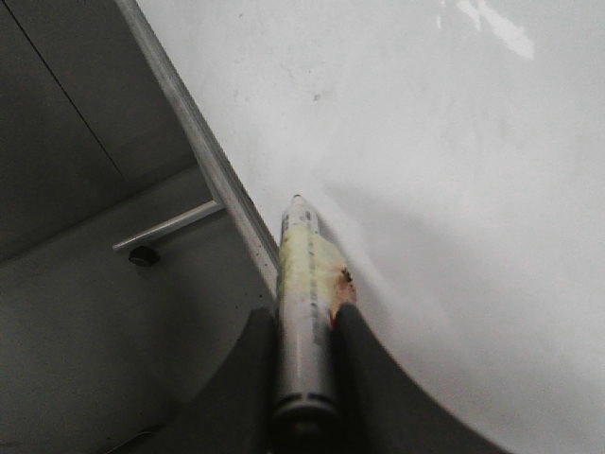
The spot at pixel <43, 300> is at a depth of 123.7 cm.
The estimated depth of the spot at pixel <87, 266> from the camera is 127.2 cm.
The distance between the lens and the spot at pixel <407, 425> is 6.7 cm.
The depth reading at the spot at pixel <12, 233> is 122.2 cm.
